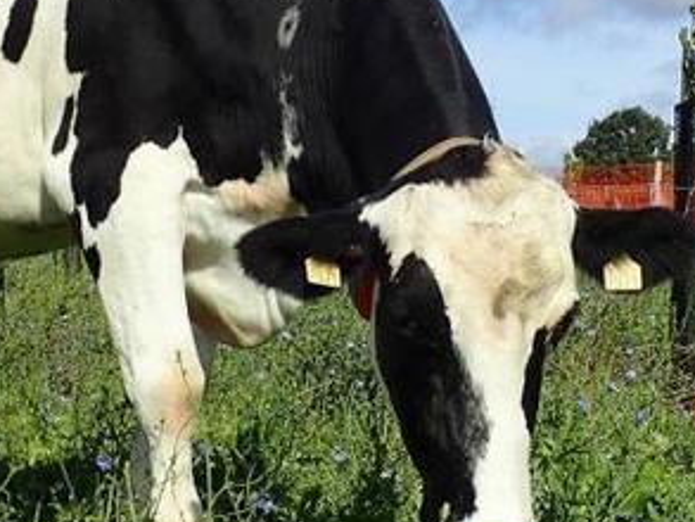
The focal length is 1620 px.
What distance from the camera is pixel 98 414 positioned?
550 centimetres

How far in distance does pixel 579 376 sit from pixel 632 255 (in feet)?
7.82

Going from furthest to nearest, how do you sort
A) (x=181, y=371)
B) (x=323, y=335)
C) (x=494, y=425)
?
(x=323, y=335), (x=181, y=371), (x=494, y=425)

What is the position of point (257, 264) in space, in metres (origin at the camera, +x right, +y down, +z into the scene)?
(-0.23, 0.01, 4.21)

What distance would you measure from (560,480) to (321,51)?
1.43 metres

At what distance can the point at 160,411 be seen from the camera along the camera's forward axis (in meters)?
4.52

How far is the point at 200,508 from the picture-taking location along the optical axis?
4.67m

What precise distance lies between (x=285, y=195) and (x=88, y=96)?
63cm

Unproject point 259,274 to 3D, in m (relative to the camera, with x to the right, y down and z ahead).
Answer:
(-0.23, 0.03, 4.23)

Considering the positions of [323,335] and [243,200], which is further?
[323,335]

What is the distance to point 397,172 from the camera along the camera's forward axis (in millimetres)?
4419

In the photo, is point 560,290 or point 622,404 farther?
point 622,404

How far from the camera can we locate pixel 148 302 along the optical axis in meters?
4.56

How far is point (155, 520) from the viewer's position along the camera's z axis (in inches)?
168

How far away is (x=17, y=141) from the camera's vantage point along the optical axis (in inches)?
194

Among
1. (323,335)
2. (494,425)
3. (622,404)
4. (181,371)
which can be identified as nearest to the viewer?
(494,425)

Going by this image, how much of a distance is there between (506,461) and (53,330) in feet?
15.3

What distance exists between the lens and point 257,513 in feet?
16.2

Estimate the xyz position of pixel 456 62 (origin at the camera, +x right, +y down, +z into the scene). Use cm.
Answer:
(31, -56, 461)

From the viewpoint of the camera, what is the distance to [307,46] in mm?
4624

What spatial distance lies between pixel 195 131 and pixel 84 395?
2503mm

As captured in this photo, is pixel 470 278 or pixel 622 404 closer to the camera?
pixel 470 278

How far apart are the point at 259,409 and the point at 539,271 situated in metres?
2.69
